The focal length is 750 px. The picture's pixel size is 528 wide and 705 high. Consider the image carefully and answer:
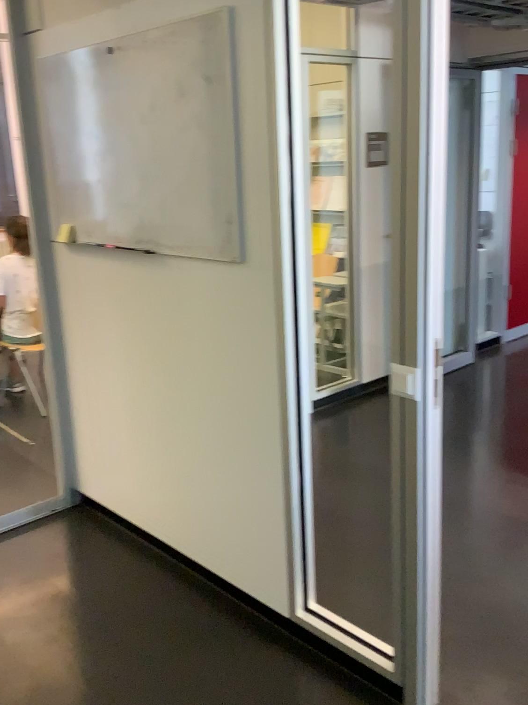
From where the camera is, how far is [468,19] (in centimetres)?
425

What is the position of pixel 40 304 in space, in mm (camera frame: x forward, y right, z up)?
(3375, -1019, 219)

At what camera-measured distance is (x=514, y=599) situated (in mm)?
2735

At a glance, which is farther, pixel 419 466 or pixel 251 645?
pixel 251 645

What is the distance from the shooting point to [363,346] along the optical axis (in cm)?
500

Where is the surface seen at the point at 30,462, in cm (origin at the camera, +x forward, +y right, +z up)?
(405, -127, -60)

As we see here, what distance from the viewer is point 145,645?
8.43 feet

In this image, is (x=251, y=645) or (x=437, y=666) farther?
(x=251, y=645)

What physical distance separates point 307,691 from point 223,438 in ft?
2.75

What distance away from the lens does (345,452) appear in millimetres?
3993

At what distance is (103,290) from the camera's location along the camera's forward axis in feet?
9.95

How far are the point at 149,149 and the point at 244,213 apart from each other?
1.73ft

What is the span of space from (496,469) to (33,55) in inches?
114

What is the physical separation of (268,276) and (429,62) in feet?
2.60

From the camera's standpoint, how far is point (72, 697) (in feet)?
7.64

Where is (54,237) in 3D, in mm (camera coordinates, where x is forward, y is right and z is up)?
(3235, -918, 503)

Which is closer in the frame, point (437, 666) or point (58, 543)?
point (437, 666)

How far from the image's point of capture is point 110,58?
2636mm

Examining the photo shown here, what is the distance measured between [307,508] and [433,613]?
0.52m

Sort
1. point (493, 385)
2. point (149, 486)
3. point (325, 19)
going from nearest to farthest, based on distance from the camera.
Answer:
point (149, 486) → point (325, 19) → point (493, 385)

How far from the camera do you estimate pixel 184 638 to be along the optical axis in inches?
103

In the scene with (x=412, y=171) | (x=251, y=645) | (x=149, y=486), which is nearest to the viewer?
(x=412, y=171)

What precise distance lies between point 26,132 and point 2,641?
79.7 inches
